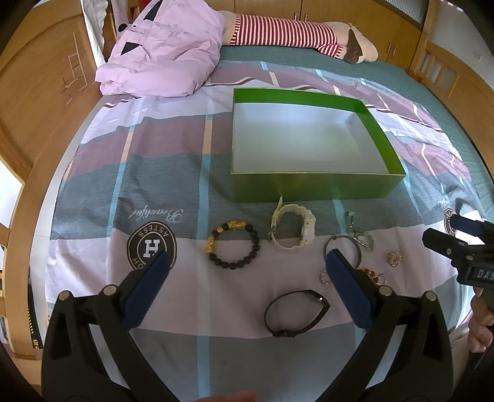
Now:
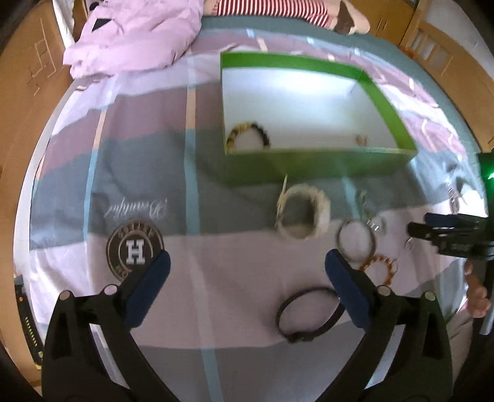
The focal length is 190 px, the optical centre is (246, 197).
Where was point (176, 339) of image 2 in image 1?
[176, 325]
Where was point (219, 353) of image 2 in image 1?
[212, 341]
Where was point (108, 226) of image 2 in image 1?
[130, 226]
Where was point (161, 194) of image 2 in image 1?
[178, 204]
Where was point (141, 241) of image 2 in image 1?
[157, 240]
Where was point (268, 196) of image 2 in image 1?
[266, 212]
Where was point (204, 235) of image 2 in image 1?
[210, 240]
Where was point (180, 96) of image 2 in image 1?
[199, 123]
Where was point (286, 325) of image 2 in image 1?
[273, 322]
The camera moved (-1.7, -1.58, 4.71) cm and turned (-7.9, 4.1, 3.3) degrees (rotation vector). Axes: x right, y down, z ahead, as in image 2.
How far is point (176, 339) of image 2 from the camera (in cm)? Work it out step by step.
Match in image 1: (176, 325)
Lens distortion: too large to triangulate
Depth by eye ≈ 15.3 cm
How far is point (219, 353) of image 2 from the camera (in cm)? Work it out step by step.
Match in image 1: (212, 341)
Lens distortion: too large to triangulate
Depth by eye ≈ 15.2 cm
